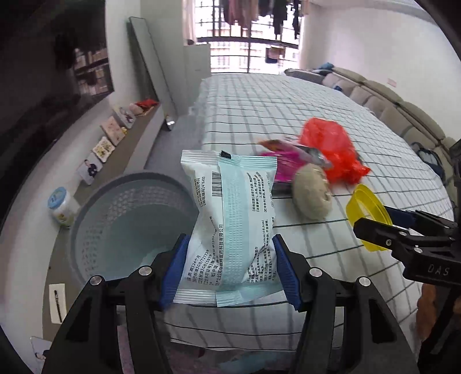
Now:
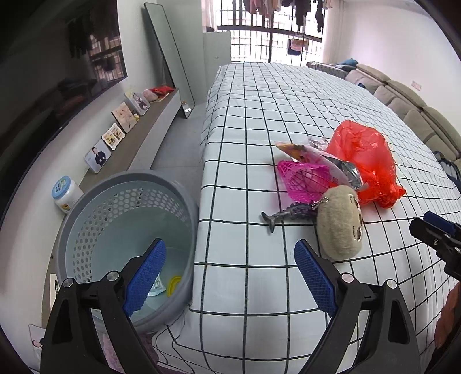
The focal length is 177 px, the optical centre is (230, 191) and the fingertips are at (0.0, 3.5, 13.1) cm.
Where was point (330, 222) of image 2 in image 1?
[302, 188]
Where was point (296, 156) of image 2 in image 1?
[273, 149]
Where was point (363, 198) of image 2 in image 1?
[331, 175]
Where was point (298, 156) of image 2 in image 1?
[275, 149]
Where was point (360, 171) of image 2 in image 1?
[325, 154]
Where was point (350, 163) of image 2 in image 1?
[316, 149]
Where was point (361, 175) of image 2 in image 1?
[326, 157]
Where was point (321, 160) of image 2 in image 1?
[293, 148]
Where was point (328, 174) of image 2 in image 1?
[299, 159]
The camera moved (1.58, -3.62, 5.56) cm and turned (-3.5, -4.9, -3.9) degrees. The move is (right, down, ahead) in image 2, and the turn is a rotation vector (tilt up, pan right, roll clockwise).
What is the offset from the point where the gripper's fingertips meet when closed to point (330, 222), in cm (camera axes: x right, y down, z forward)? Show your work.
Match in image 1: (302, 188)
Lens distortion: too large to triangulate
Depth by eye ~ 13.5 cm
Right of the camera ~ 8.8 cm
Down from the camera ~ 2.6 cm
From the fingertips = (right, down, depth) - fingertips = (8.8, 2.6, 13.5) - (0.0, 3.5, 13.1) = (8.8, -0.9, 0.4) cm
Is that point where the fingertips would close? no
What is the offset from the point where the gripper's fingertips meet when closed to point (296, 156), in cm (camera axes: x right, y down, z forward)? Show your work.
Match in image 1: (273, 149)
Lens distortion: small
Without the rotation = (273, 149) rotated by (3.5, 4.9, 3.9) degrees = (294, 140)
Parallax in y = 140 - 156 = -16 px
Pixels from centre = 140 - 191 = -51 px
Depth = (focal length * move down - pixels from centre * move ahead) / parallax = (177 * (-3.62) - (-51) * 5.56) / (-16) = (-640.74 - (-283.56)) / (-16) = -357.18 / (-16) = 22.3 cm
Right of the camera ~ 8.9 cm
Down from the camera ~ -4.8 cm
From the fingertips = (right, down, depth) - fingertips = (8.9, -4.8, 22.3) - (0.0, 3.5, 13.1) = (8.9, -8.3, 9.2) cm
Is that point where the fingertips would close? no
